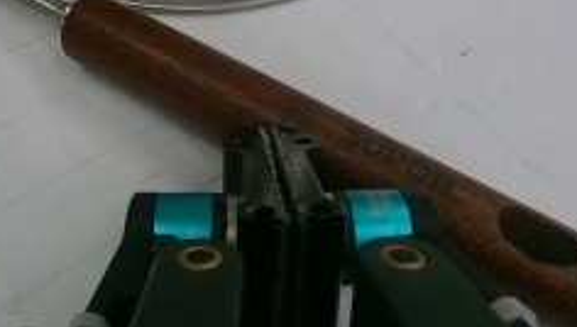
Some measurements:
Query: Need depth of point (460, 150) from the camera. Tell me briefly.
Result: Depth: 12.5 centimeters.
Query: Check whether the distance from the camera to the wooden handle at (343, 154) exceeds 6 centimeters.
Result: Yes
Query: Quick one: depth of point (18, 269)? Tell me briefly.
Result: About 9.8 centimeters.
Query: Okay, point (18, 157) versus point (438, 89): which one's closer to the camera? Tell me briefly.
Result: Point (18, 157) is nearer.
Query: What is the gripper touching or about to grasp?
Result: A brown wooden handle
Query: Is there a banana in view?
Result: No, there isn't.
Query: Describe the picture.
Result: A black gripper with teal parts is at a brown wooden handle marked SUPOR, lying on a whitish surface with some metal wire at the top edge.
